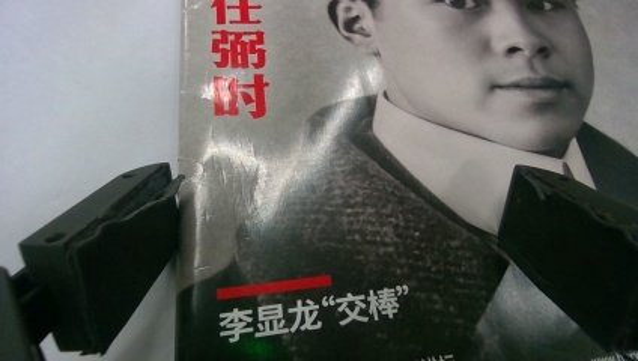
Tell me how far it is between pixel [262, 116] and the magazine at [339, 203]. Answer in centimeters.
3.4 cm.
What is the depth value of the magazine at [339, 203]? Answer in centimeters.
9.0 cm.
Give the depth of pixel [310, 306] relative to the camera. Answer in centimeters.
8.1 cm.
